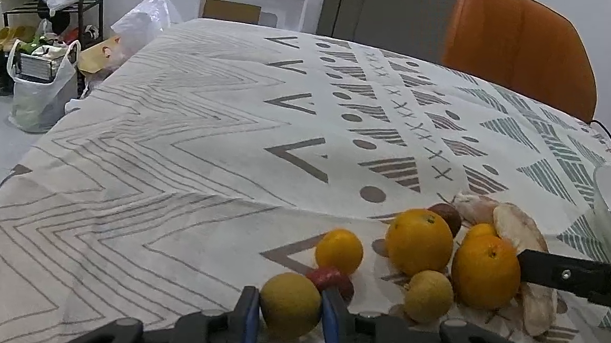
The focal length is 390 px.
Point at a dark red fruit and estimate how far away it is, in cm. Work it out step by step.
Position in the image: (327, 276)
Opposite edges: (309, 271), (354, 291)
Apparent size = √((354 − 309)² + (291 − 271)²) = 49 px
Real size ≈ 2.3 cm
Distance from the camera = focal length × real size ÷ apparent size = 390 × 2.3 ÷ 49 = 18.3 cm
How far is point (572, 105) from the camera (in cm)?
74.7
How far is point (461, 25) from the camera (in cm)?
64.3
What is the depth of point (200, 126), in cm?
27.4
